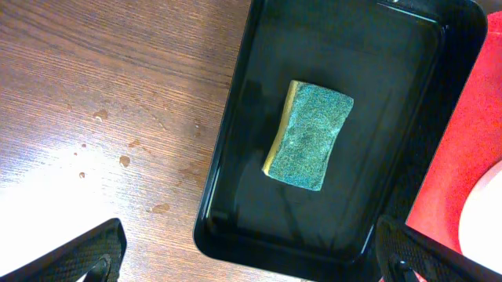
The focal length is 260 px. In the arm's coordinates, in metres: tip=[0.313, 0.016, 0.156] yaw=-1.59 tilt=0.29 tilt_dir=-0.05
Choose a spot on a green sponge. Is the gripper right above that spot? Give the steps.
Green sponge: pixel (318, 106)
Spot straight below the gripper: (249, 148)
Offset right in the picture ≈ 0.061 m
Offset up in the picture ≈ 0.043 m
Picture right, in the arm's axes = (cos(yaw), sin(yaw)) = (cos(-1.59), sin(-1.59)) = (-0.019, -1.000)
Picture up, in the arm's axes = (-sin(yaw), cos(yaw)) = (1.000, -0.019)
Move = offset right × picture right + offset up × picture up = 0.061 × (-0.019, -1.000) + 0.043 × (1.000, -0.019) = (0.042, -0.062) m
New position = tip + move = (0.313, 0.016) + (0.042, -0.062) = (0.355, -0.046) m
Length of the move = √(0.042² + (-0.062)²) = 0.075 m
Lined up (within 0.02 m)? 0.075 ≥ 0.02, so no
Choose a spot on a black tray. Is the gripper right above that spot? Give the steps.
Black tray: pixel (387, 52)
Spot straight below the gripper: (249, 148)
Offset right in the picture ≈ 0.133 m
Offset up in the picture ≈ 0.096 m
Picture right, in the arm's axes = (cos(yaw), sin(yaw)) = (cos(-1.59), sin(-1.59)) = (-0.019, -1.000)
Picture up, in the arm's axes = (-sin(yaw), cos(yaw)) = (1.000, -0.019)
Move = offset right × picture right + offset up × picture up = 0.133 × (-0.019, -1.000) + 0.096 × (1.000, -0.019) = (0.093, -0.135) m
New position = tip + move = (0.313, 0.016) + (0.093, -0.135) = (0.406, -0.119) m
Length of the move = √(0.093² + (-0.135)²) = 0.164 m
Lined up (within 0.02 m)? 0.164 ≥ 0.02, so no
